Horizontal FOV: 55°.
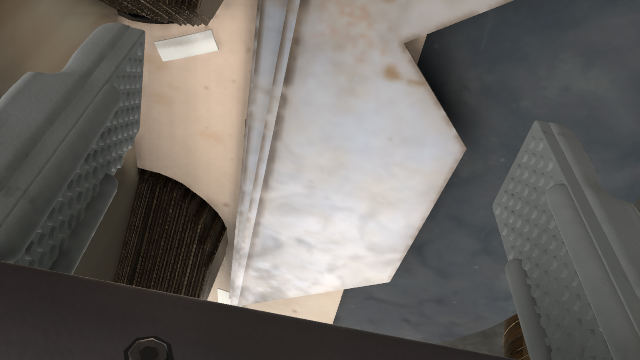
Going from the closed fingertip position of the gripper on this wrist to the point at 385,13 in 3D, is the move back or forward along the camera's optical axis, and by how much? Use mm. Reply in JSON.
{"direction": "forward", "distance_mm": 110}

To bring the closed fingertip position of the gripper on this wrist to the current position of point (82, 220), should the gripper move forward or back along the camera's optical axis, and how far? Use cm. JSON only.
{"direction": "back", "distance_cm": 3.4}

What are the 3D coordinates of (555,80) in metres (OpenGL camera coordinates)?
(0.111, 0.047, -0.288)

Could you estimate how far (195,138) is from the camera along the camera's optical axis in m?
0.371

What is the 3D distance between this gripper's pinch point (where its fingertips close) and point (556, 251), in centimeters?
6.0

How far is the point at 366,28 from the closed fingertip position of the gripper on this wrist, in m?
0.130

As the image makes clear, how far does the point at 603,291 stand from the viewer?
10.3cm

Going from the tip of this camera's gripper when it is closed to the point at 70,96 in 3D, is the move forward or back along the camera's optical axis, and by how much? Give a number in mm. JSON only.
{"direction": "back", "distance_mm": 43}

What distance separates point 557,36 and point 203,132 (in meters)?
0.203

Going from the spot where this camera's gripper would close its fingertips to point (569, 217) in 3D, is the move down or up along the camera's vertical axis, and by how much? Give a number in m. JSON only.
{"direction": "down", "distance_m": 0.021}

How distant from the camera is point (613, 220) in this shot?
4.63 inches

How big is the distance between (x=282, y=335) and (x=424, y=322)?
16.82 inches

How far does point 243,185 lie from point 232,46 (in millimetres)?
97

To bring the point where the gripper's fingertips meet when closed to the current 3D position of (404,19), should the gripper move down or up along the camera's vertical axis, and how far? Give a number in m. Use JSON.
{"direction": "up", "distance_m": 0.055}

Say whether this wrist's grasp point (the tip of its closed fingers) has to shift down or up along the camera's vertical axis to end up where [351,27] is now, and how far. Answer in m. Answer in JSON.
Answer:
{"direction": "up", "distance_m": 0.054}

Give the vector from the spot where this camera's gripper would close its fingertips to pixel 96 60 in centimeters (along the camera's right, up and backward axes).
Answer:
(-4.8, 1.0, 3.0)

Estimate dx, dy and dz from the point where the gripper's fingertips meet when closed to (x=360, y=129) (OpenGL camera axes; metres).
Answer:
(0.018, 0.012, -0.163)

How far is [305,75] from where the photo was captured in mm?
297

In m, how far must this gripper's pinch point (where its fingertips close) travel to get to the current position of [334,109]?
0.158

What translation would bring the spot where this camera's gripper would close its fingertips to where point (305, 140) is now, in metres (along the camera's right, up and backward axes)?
(-0.011, 0.007, -0.178)
